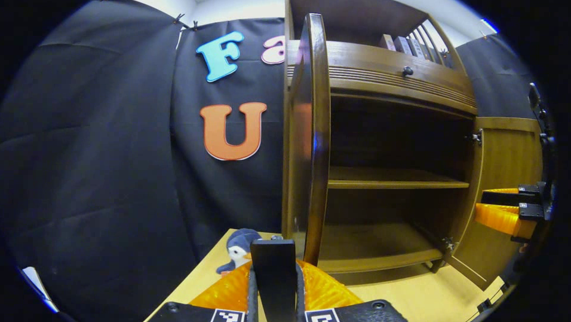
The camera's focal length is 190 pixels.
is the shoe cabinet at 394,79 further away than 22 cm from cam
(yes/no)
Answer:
Yes.
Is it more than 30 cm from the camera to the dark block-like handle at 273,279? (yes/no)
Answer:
No.
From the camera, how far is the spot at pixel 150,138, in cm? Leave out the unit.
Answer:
66
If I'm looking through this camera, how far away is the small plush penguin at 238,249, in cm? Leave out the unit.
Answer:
42
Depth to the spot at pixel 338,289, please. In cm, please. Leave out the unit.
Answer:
8
